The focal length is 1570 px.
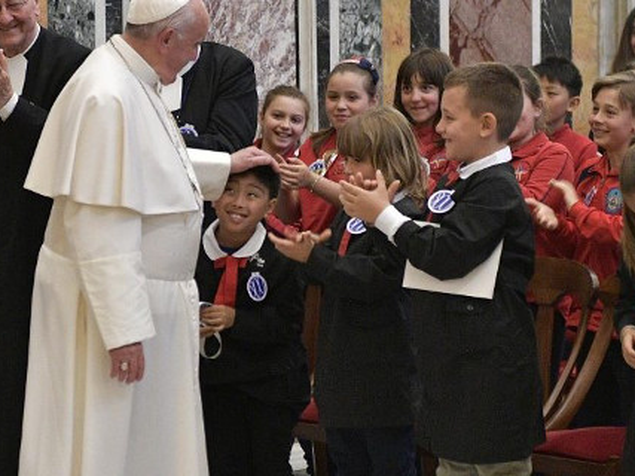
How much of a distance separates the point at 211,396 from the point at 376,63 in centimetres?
344

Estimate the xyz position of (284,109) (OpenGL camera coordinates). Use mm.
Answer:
(-141, 557, -6791)

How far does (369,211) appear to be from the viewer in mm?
4951

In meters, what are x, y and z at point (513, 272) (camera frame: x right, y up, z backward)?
(0.62, -0.11, -4.92)

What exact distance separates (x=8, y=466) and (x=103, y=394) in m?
0.60

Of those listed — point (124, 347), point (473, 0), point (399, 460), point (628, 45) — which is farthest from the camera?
point (473, 0)

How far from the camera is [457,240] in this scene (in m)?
4.78

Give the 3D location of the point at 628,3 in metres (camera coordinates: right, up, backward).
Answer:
(1.87, 1.41, -9.39)

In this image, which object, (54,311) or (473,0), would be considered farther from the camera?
(473,0)

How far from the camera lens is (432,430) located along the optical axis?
193 inches

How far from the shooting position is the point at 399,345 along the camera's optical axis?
5.42 meters

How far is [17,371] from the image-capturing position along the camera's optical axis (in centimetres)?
516

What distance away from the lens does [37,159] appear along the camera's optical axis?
4.85m

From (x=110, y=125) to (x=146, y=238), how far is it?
14.7 inches

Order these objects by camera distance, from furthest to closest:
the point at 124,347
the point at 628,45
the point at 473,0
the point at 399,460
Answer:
1. the point at 473,0
2. the point at 628,45
3. the point at 399,460
4. the point at 124,347

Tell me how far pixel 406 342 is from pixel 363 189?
27.5 inches

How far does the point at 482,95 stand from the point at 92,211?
1268 millimetres

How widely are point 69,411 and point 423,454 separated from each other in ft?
4.64

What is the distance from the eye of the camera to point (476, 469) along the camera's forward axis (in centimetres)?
487

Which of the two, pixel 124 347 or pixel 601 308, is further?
pixel 601 308

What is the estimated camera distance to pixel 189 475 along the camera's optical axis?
194 inches

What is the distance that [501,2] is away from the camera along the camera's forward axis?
29.9ft

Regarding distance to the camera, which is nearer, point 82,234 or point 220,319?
point 82,234
